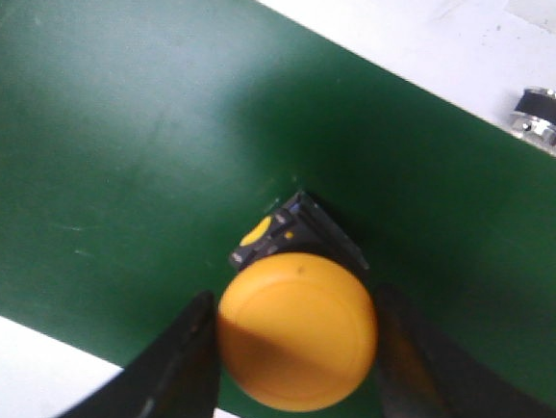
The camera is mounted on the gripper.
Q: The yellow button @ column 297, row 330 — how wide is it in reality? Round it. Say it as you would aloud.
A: Three centimetres.
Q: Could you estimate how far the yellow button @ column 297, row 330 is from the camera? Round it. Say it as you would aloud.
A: Ten centimetres.
